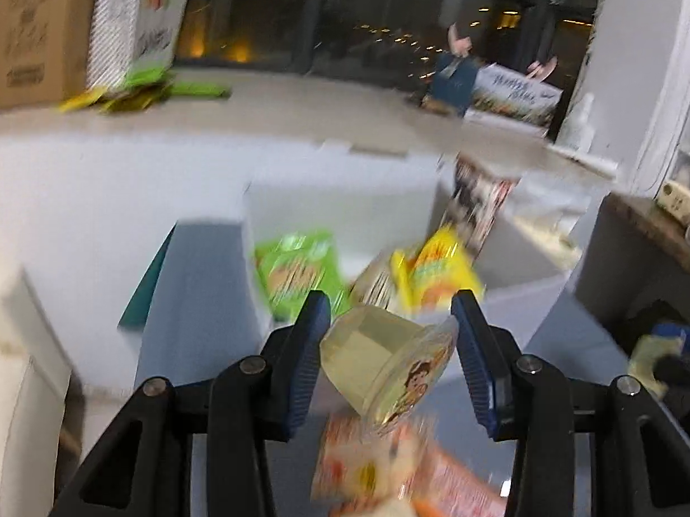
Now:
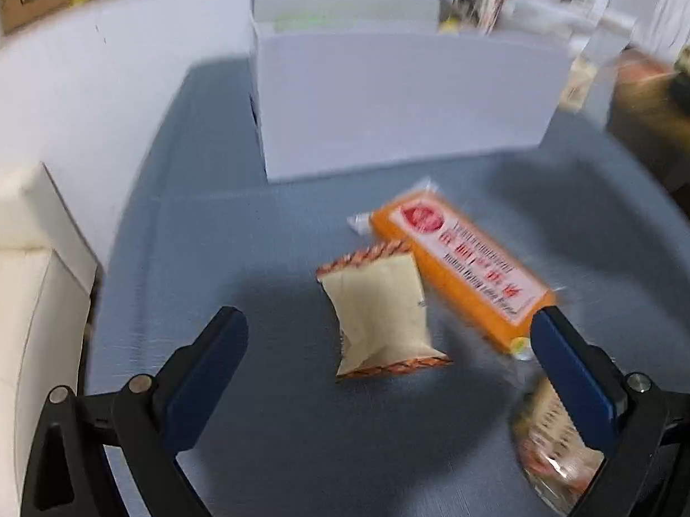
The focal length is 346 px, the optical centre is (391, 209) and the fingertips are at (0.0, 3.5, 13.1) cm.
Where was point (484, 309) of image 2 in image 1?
out of view
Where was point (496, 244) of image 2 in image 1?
[479, 480]
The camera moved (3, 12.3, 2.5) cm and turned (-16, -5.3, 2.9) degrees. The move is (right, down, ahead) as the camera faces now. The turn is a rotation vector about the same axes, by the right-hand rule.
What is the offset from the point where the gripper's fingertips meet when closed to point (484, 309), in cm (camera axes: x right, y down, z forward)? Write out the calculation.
In image 1: out of view, so can't triangulate
Estimated depth ≈ 18.3 cm
Right of the camera ≈ 5.2 cm
Down from the camera ≈ 5.6 cm
From the fingertips = (right, down, depth) - fingertips = (5.2, 5.6, 18.3) - (0.0, 3.5, 13.1) = (5.2, 2.1, 5.2) cm
Would closing now pinch that exact spot? no
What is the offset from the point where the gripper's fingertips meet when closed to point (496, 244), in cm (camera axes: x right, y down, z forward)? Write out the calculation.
In image 1: (479, 480)
Lens distortion: too large to triangulate
Estimated depth ≈ 22.0 cm
Right of the camera ≈ 6.9 cm
Down from the camera ≈ 2.3 cm
From the fingertips = (right, down, depth) - fingertips = (6.9, 2.3, 22.0) - (0.0, 3.5, 13.1) = (6.9, -1.2, 8.9) cm
Would closing now pinch that exact spot? no
